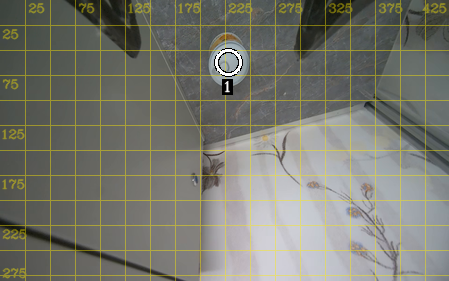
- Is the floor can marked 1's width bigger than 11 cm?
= Nope
